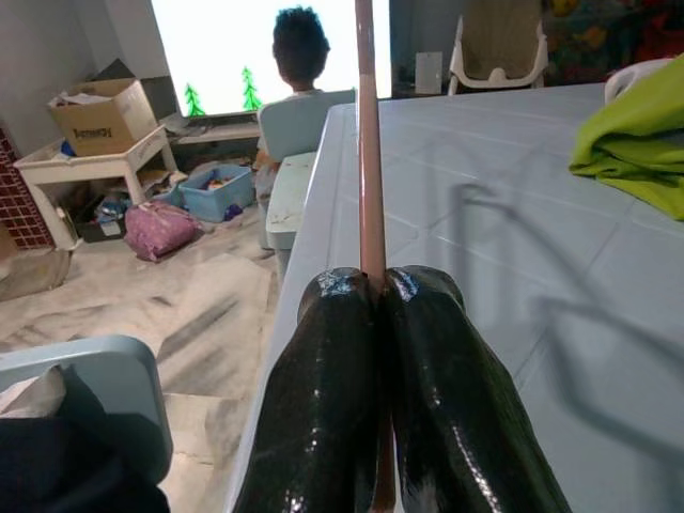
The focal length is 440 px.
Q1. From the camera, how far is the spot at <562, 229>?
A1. 32 centimetres from the camera.

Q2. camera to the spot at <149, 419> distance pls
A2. 43 centimetres from the camera.

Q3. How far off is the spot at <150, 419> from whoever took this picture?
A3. Roughly 43 centimetres from the viewpoint.

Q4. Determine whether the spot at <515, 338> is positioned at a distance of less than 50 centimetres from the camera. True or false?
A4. true

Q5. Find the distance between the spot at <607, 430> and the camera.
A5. It's about 18 centimetres away.

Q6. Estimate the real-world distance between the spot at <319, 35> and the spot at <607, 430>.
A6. It's about 131 centimetres.

